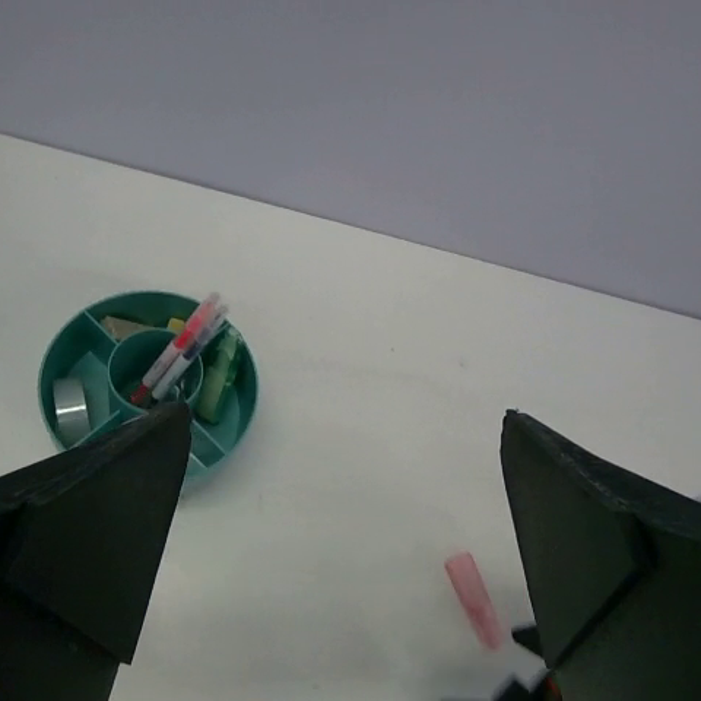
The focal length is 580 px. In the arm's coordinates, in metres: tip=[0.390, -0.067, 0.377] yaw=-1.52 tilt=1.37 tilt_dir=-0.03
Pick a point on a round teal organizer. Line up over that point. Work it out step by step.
Round teal organizer: pixel (83, 351)
Where the gripper would land: (188, 571)
Gap right in the image ~ -0.103 m
Gap up in the image ~ 0.140 m
Image right, in the arm's axes = (cos(yaw), sin(yaw)) = (cos(-1.52), sin(-1.52)) = (0.051, -0.999)
Image up, in the arm's axes = (-sin(yaw), cos(yaw)) = (0.999, 0.051)
Move = gap right * image right + gap up * image up = -0.103 * (0.051, -0.999) + 0.140 * (0.999, 0.051) = (0.135, 0.110) m
New position = tip + move = (0.390, -0.067) + (0.135, 0.110) = (0.525, 0.043) m
Distance to move = sqrt(0.135**2 + 0.110**2) = 0.174 m
Lined up already (within 0.02 m)? 0.174 >= 0.02, so no
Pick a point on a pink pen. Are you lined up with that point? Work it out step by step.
Pink pen: pixel (205, 313)
Where the gripper would land: (188, 571)
Gap right in the image ~ -0.027 m (measured parallel to the ground, though from here the point appears right of the landing spot)
Gap up in the image ~ 0.142 m
Image right, in the arm's axes = (cos(yaw), sin(yaw)) = (cos(-1.52), sin(-1.52)) = (0.051, -0.999)
Image up, in the arm's axes = (-sin(yaw), cos(yaw)) = (0.999, 0.051)
Move = gap right * image right + gap up * image up = -0.027 * (0.051, -0.999) + 0.142 * (0.999, 0.051) = (0.140, 0.034) m
New position = tip + move = (0.390, -0.067) + (0.140, 0.034) = (0.530, -0.033) m
Distance to move = sqrt(0.140**2 + 0.034**2) = 0.144 m
Lined up (within 0.02 m)? 0.144 >= 0.02, so no
